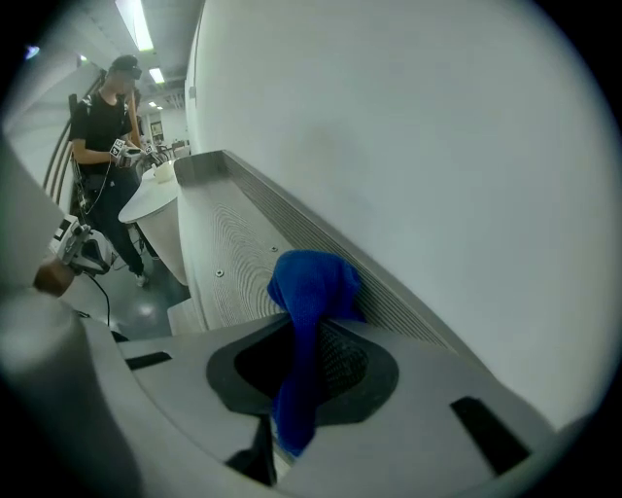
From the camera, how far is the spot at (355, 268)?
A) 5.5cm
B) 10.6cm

B) 10.6cm

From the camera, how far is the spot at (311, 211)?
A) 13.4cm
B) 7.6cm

A) 13.4cm

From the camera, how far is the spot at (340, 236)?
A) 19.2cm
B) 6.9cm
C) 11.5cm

C) 11.5cm

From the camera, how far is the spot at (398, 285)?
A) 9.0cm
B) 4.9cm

A) 9.0cm

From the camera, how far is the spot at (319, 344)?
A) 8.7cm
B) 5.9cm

A) 8.7cm

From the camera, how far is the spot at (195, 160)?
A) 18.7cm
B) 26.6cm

B) 26.6cm

